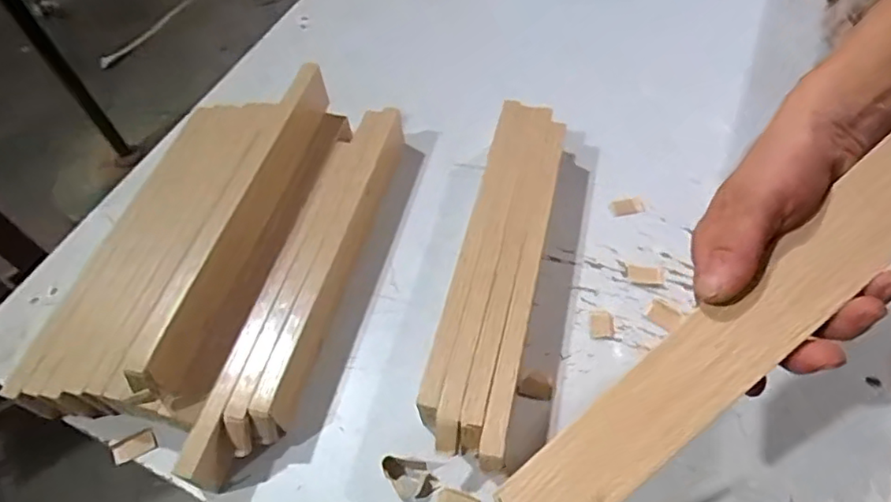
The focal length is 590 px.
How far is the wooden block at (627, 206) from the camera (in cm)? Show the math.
Endpoints: (609, 209), (643, 203)
Physical size ≈ 3.1 cm
Size in pixels = √((643 - 609)² + (209 - 203)²) = 35 px
Depth = focal length × physical size / size in pixels = 590 × 3.1 / 35 = 52.3 cm
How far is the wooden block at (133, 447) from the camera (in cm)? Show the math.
Endpoints: (112, 457), (155, 436)
Physical size ≈ 3.6 cm
Size in pixels = √((155 - 112)² + (457 - 436)²) = 48 px
Depth = focal length × physical size / size in pixels = 590 × 3.6 / 48 = 44.2 cm
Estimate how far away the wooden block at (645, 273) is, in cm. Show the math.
Endpoints: (626, 273), (663, 277)
Physical size ≈ 3.1 cm
Size in pixels = √((663 - 626)² + (277 - 273)²) = 37 px
Depth = focal length × physical size / size in pixels = 590 × 3.1 / 37 = 49.4 cm
